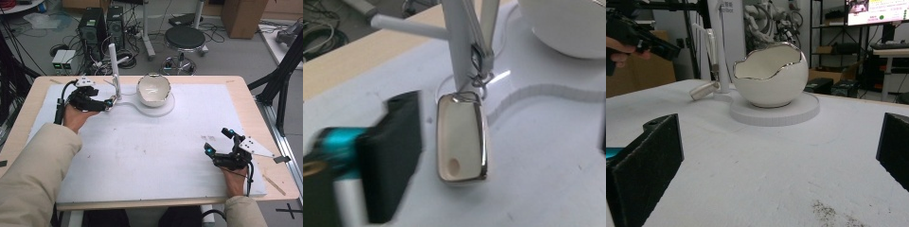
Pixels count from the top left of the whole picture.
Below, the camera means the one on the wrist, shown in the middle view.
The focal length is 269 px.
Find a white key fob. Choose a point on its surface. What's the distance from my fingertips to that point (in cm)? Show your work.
Where the fingertips would meet: pixel (509, 113), depth ~ 11.4 cm
White key fob: pixel (461, 137), depth ~ 20.3 cm
Forward = object depth - fingertip depth = 20.3 - 11.4 = 8.9 cm
Right of the fingertips ~ -2.8 cm
Down from the fingertips ~ 2.4 cm
Total distance = sqrt(forward**2 + right**2 + down**2) = sqrt(8.9**2 + (-2.8)**2 + 2.4**2) = 9.6 cm
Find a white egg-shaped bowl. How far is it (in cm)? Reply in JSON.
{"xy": [595, 4], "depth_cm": 18.6}
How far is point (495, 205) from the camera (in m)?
0.186
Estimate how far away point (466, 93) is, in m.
0.220
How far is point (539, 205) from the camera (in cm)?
18.6
